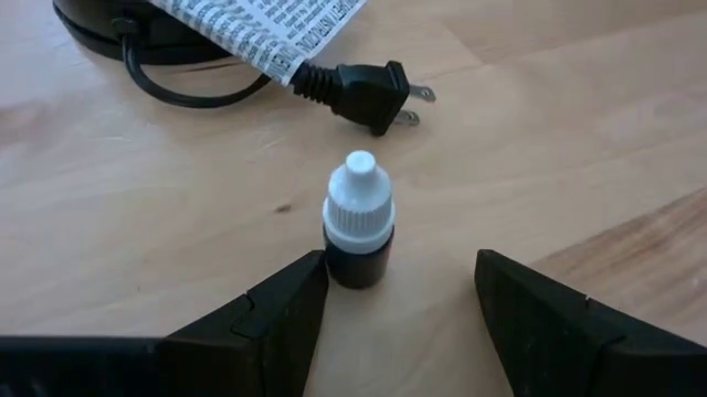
Is the width of the white cap above 3 centimeters? (yes/no) Answer: no
